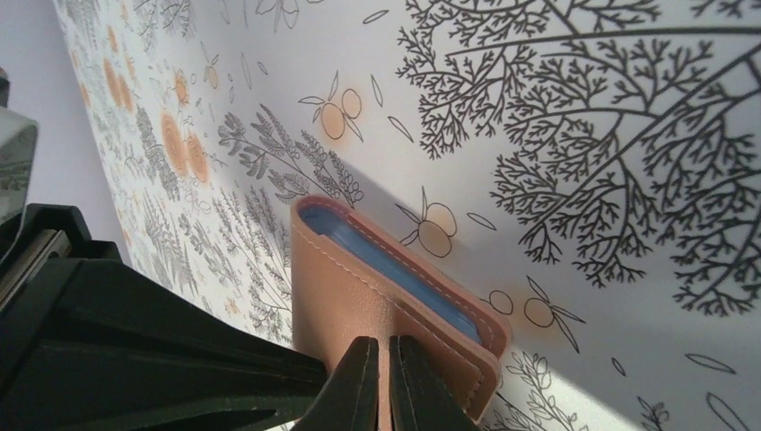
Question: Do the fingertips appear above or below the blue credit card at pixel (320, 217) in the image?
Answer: below

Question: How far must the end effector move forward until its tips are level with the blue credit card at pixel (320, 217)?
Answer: 3.5 cm

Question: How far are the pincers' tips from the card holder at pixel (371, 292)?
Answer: 1.6 cm

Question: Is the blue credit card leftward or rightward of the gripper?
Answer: left

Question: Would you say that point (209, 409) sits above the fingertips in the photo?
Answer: no

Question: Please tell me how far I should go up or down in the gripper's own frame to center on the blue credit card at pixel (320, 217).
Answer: up by 2.1 cm

